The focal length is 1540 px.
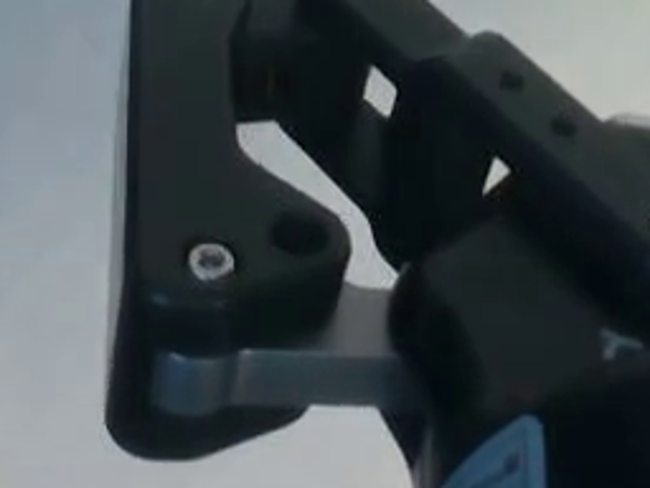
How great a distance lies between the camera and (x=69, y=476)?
486 millimetres

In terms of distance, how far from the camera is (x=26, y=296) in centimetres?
42.4

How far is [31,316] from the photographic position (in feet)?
1.412

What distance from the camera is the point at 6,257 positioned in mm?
413

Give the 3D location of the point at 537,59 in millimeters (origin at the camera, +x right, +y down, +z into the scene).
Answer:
(50, -43, 359)

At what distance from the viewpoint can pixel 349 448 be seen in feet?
1.563

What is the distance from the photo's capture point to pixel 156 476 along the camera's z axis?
48.6cm

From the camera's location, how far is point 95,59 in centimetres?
36.2

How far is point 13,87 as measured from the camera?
0.369 meters

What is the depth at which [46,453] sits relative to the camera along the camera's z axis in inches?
18.78
